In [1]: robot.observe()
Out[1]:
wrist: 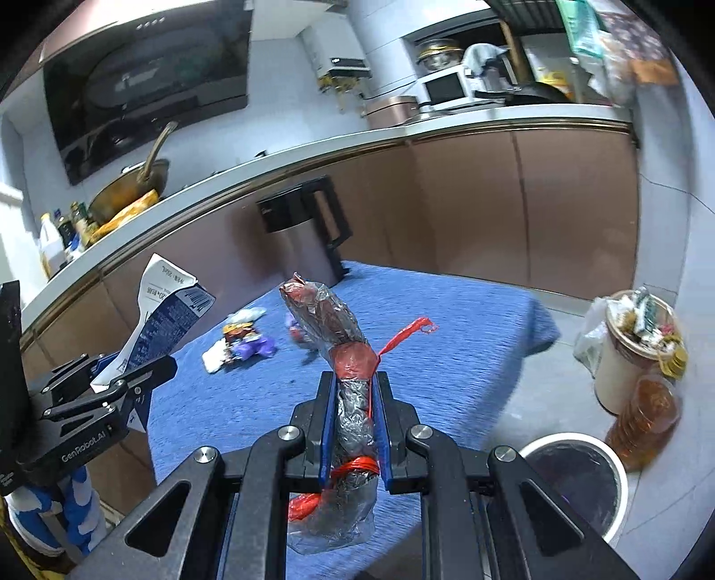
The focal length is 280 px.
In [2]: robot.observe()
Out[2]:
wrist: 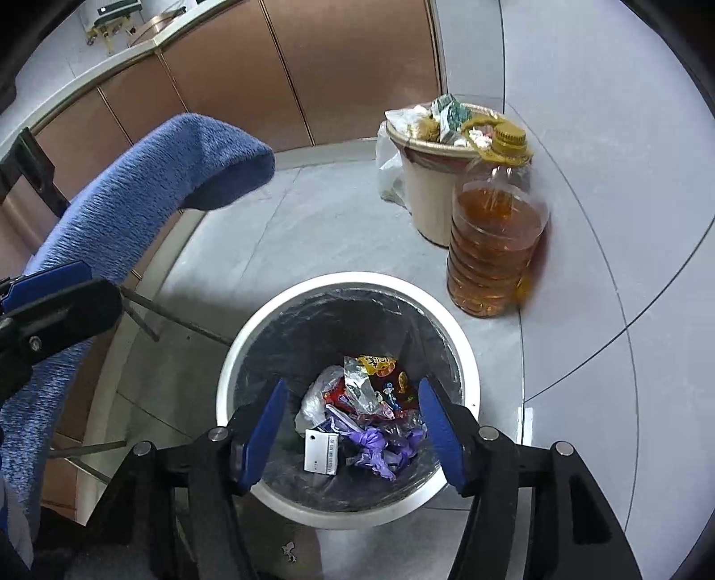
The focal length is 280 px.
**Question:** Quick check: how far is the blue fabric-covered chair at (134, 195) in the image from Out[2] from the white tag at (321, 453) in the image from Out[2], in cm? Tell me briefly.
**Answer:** approx 32 cm

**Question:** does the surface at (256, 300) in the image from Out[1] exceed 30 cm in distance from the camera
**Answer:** Yes.

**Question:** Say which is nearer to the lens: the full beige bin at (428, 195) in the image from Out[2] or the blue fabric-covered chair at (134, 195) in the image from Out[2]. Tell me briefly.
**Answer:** That's the blue fabric-covered chair.

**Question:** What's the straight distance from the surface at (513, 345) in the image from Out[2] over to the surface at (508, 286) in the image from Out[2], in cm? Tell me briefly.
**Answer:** Around 12 cm.

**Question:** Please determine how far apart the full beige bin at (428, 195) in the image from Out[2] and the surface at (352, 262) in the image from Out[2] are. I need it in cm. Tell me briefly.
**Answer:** Roughly 24 cm in a straight line.

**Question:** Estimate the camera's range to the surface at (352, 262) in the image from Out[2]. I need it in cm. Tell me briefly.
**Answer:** It's about 65 cm away.

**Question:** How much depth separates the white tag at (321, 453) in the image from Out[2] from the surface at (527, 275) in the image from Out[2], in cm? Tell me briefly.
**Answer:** Estimated 16 cm.

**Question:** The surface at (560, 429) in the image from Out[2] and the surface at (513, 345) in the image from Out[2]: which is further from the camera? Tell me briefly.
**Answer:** The surface at (513, 345) in the image from Out[2], by depth.

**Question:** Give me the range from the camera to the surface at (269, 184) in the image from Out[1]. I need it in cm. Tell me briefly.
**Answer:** Looks like 66 cm.

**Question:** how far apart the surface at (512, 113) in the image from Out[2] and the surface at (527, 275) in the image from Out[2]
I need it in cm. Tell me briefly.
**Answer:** I get 37 cm.

